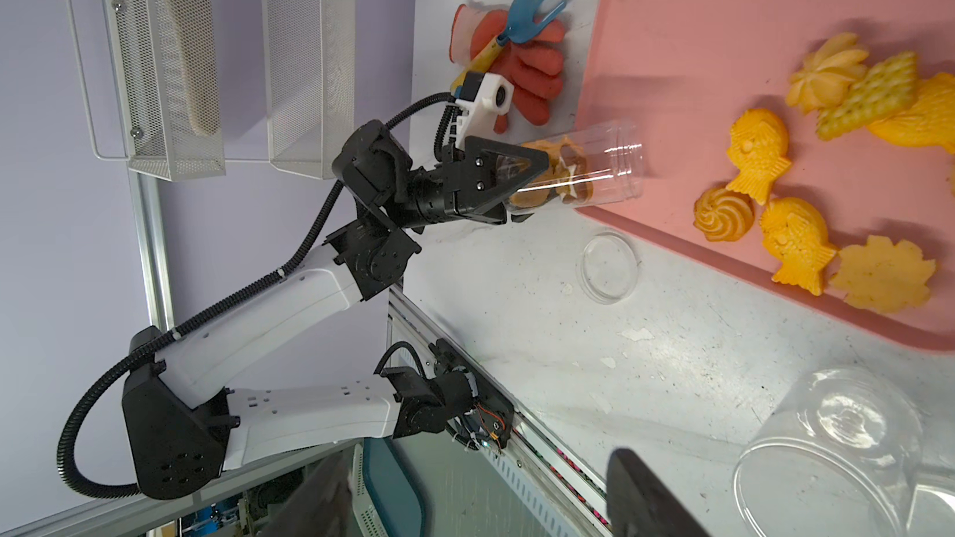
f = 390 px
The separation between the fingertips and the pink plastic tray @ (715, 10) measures 14 in.
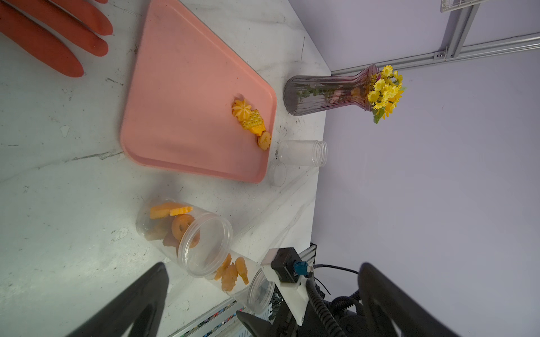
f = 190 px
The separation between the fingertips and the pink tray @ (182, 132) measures 10 in.
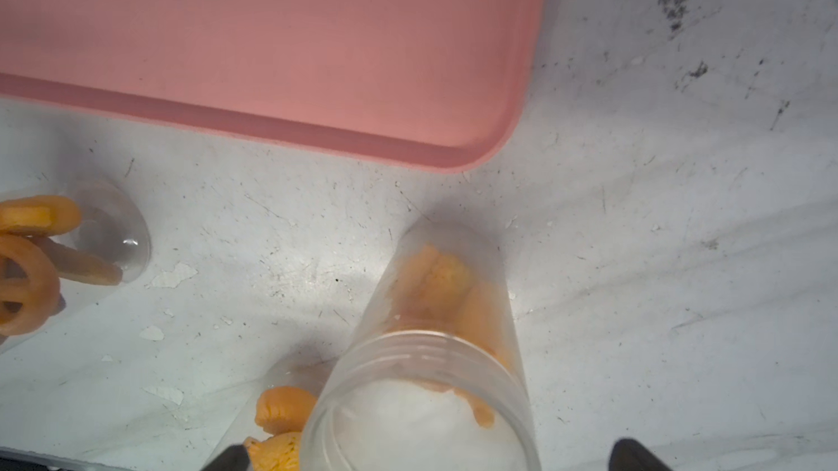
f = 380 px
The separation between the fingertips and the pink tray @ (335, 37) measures 7 in.
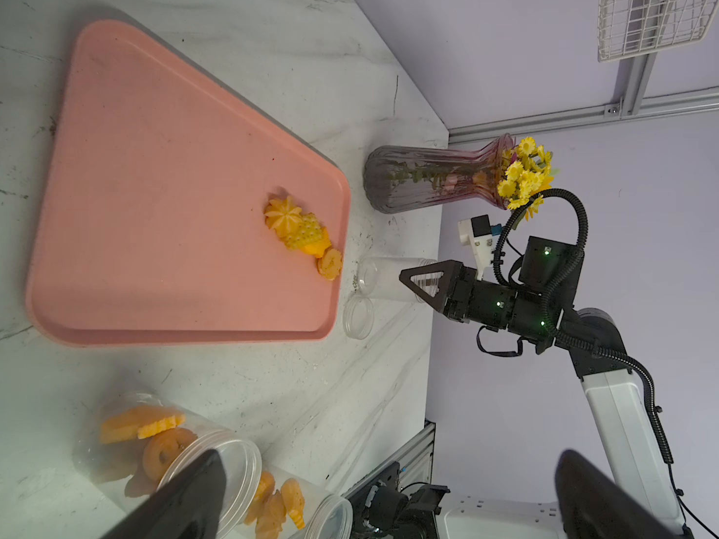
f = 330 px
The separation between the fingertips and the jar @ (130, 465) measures 9 in.
